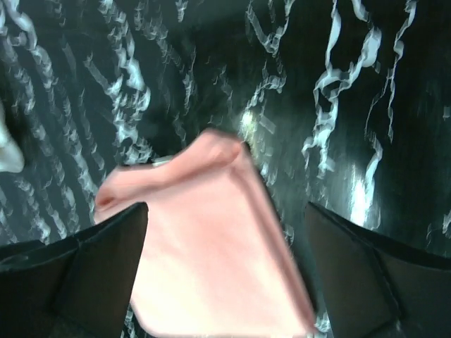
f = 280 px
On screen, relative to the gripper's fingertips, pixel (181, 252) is lower.
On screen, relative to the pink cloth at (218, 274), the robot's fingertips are higher.
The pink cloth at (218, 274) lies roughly 189 millimetres from the fingertips.
